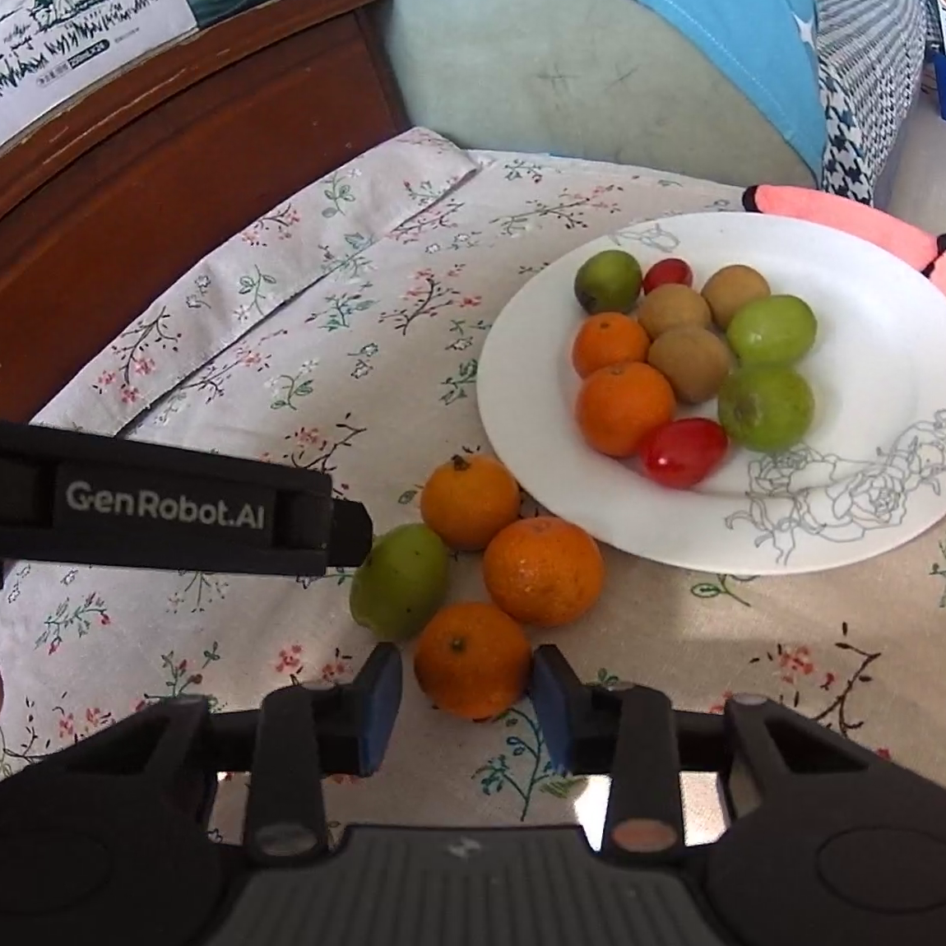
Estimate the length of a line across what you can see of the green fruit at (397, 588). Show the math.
Physical size: about 3.6 cm
Opposite edges: (369, 630), (435, 534)
Size in the image = sqrt((435 - 369)^2 + (630 - 534)^2) = 116 px
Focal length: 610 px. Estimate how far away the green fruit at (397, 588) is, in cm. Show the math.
Depth = focal length * physical size / size in the image = 610 * 3.6 / 116 = 18.9 cm
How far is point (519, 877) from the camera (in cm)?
5.1
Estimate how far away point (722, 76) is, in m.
0.265
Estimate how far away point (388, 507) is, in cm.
22.4
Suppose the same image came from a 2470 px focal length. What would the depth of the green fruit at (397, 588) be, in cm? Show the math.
Depth = focal length * physical size / size in the image = 2470 * 3.6 / 116 = 76.7 cm
